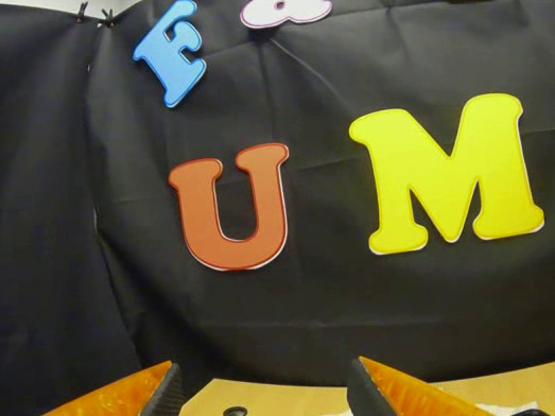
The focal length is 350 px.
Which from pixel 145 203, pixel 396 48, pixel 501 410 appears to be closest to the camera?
pixel 501 410

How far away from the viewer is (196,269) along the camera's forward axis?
760mm

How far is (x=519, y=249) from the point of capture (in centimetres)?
49.8

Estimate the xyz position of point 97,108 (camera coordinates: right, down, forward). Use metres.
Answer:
(-0.540, -0.347, 0.883)

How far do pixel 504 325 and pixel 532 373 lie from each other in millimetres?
157

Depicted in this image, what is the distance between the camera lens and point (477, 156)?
0.52m

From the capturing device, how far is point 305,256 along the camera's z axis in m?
0.66

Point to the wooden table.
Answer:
(548,387)

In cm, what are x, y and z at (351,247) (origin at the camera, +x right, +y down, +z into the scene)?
(13.9, 8.4, 62.0)

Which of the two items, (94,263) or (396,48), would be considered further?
(94,263)

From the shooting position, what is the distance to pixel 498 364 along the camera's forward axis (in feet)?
1.72

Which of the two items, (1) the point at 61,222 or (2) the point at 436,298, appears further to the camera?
(1) the point at 61,222

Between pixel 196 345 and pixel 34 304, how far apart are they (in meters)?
0.46

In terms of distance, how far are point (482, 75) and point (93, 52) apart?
3.744ft

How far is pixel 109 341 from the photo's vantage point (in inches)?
31.43

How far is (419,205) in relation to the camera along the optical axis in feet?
1.86

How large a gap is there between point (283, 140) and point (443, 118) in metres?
0.32

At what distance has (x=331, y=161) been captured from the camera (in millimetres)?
633
